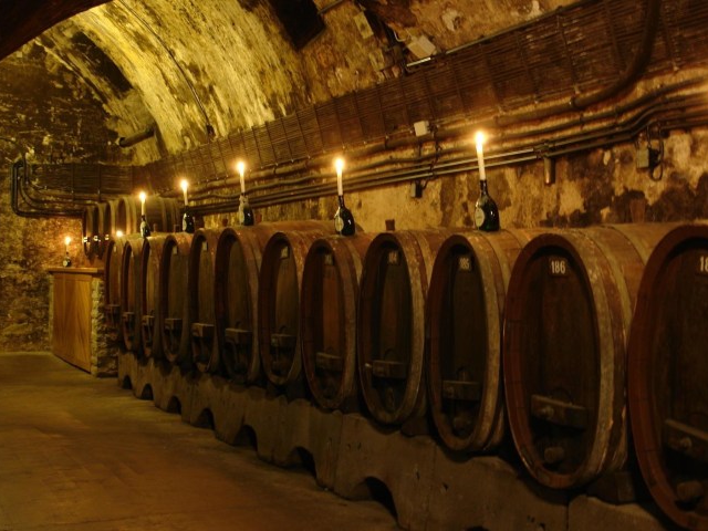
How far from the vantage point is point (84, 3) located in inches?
154

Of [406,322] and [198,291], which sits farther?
[198,291]

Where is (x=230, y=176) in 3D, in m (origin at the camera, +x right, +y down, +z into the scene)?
(-1.33, -0.96, 9.38)

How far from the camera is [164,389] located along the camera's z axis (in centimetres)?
741

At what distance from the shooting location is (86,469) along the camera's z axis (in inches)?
205

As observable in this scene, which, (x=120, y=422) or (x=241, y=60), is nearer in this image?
(x=120, y=422)

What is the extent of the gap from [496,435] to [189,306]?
3.48m

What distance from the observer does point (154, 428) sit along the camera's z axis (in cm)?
661

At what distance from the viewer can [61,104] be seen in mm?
12310

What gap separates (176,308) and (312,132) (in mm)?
1892

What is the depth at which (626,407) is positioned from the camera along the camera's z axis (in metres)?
2.90

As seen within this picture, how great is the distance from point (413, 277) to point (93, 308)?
6188 millimetres

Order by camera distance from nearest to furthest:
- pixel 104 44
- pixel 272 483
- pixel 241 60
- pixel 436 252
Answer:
pixel 436 252
pixel 272 483
pixel 241 60
pixel 104 44

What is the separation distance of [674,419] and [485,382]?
925mm

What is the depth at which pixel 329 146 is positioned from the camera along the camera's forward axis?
7.19 meters

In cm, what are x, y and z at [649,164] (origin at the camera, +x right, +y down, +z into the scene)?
(138, -47, 405)

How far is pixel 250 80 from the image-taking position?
331 inches

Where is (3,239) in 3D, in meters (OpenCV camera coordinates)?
(-4.79, -0.36, 11.93)

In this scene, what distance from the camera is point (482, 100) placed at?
5.33 meters

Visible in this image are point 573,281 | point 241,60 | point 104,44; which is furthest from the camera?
point 104,44

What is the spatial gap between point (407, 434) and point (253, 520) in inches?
33.7

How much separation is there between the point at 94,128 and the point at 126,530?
9.55m
